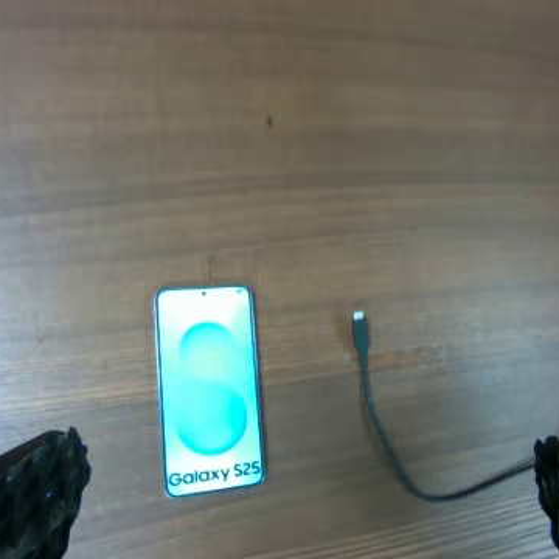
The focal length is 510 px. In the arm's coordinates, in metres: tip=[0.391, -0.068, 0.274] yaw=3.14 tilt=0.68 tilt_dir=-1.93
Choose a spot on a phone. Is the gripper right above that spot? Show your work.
Phone: at (202, 315)
Spot straight below the gripper: (209, 392)
Gap right in the picture ≈ -0.006 m
Gap up in the picture ≈ 0.054 m
Picture right, in the arm's axes = (cos(yaw), sin(yaw)) = (cos(3.14), sin(3.14)) = (-1.000, 0.002)
Picture up, in the arm's axes = (-sin(yaw), cos(yaw)) = (-0.002, -1.000)
Move = gap right · picture right + gap up · picture up = -0.006 · (-1.000, 0.002) + 0.054 · (-0.002, -1.000) = (0.006, -0.054) m
Goal = tip + move = (0.391, -0.068) + (0.006, -0.054) = (0.397, -0.122) m
Distance to move = √(0.006² + (-0.054)²) = 0.054 m
Lined up (within 0.02 m)? 0.054 ≥ 0.02, so no
